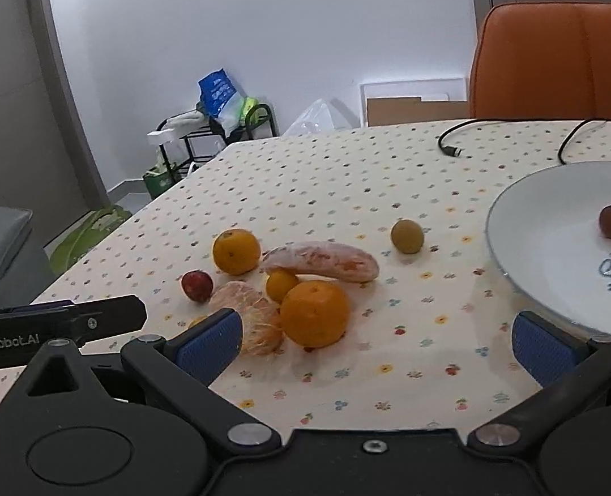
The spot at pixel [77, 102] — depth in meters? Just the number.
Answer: 2.40
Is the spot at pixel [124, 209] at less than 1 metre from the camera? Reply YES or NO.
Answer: NO
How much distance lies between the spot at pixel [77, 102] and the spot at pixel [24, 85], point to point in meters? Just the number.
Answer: 0.41
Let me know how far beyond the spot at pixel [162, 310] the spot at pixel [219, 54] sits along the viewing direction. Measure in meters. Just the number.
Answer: 1.61
